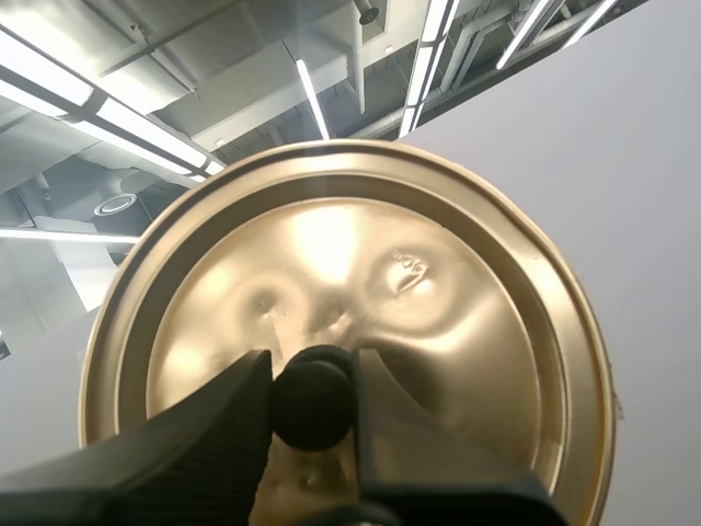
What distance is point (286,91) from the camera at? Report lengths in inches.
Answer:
Roughly 122.2 inches.
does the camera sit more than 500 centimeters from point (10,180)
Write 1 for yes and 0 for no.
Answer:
0
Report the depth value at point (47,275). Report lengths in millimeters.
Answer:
2887 millimeters.
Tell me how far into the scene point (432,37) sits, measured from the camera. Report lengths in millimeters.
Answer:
That's 1728 millimeters.
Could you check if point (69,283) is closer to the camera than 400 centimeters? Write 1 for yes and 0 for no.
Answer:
1
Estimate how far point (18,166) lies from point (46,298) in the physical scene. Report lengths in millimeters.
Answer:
~907 millimeters
